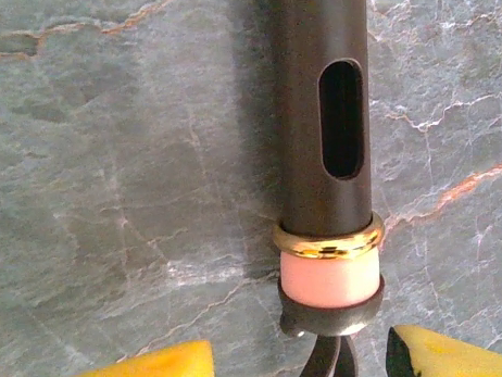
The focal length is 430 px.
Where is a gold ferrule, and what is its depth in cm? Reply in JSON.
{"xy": [346, 247], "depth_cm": 10.7}
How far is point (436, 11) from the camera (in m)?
0.13
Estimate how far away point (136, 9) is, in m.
0.09
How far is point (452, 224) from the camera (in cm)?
15.9
